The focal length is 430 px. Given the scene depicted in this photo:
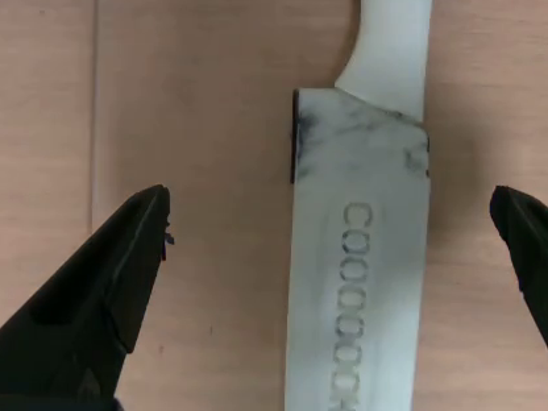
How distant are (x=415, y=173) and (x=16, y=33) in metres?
0.14

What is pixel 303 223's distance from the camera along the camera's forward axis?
0.14 meters

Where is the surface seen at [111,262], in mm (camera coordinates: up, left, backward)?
(-12, 33, -91)

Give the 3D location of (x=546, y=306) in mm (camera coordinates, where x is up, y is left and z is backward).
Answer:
(-23, -62, -94)

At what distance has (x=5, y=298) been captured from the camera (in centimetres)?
14.7

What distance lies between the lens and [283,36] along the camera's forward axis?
144mm

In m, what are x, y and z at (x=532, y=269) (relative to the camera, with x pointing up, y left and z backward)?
(-0.015, -0.062, -0.099)

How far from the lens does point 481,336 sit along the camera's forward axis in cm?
14.3

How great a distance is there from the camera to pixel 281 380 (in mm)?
144

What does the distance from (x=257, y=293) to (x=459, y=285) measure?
0.225 feet

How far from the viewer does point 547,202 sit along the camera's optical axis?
0.466 feet

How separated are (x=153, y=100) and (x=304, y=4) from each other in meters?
0.06

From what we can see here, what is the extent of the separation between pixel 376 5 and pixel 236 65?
0.05 metres

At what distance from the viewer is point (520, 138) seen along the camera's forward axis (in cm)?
14.2

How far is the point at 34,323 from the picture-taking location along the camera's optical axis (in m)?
0.07

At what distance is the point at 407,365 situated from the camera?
13.6cm

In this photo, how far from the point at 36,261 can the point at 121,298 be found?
0.07 m
